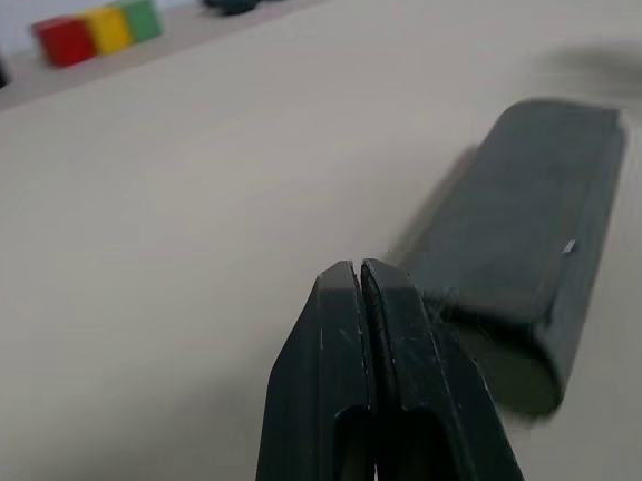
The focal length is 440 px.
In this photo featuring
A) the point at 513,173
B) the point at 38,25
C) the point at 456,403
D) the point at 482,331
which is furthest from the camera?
the point at 38,25

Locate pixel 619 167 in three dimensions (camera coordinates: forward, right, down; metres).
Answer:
(0.176, 0.121, -0.030)

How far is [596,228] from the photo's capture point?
147 millimetres

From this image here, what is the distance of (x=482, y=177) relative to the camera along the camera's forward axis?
0.17 m

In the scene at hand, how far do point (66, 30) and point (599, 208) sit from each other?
0.52m

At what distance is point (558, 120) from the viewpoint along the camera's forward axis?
19.1cm

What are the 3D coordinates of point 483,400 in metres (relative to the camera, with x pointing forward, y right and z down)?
(0.061, 0.023, 0.022)

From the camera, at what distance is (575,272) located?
0.417 feet

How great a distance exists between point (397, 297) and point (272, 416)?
29mm

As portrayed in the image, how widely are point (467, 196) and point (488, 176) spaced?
15 millimetres

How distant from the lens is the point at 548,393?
0.11 meters

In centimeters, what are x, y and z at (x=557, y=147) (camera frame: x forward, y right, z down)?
(17.5, 9.5, -3.7)

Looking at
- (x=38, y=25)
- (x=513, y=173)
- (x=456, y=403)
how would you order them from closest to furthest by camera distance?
(x=456, y=403)
(x=513, y=173)
(x=38, y=25)

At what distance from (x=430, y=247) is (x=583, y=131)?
9.9 cm

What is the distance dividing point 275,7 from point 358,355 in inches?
23.11

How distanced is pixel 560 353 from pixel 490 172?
81 millimetres

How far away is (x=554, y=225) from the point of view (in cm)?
13.8

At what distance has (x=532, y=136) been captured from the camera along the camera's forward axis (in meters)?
0.18

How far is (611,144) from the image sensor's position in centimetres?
17.6

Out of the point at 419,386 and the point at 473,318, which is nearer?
the point at 419,386

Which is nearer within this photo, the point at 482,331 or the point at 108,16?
the point at 482,331

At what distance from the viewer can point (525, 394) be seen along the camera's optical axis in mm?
118

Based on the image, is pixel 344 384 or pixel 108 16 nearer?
pixel 344 384
